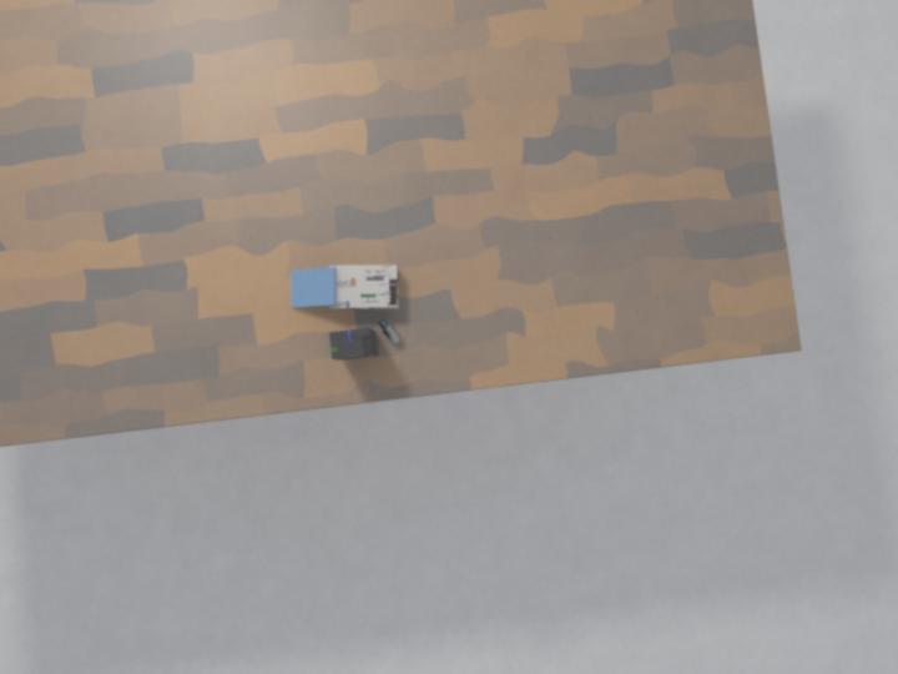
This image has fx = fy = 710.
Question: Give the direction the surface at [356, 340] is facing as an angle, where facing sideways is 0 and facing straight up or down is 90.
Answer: 90°.

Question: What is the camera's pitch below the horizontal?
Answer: 87°.

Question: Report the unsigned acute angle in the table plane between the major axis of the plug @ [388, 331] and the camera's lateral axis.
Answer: 50°.

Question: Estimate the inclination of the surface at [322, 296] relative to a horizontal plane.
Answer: 30°.

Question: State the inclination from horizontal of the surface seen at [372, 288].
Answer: 0°.

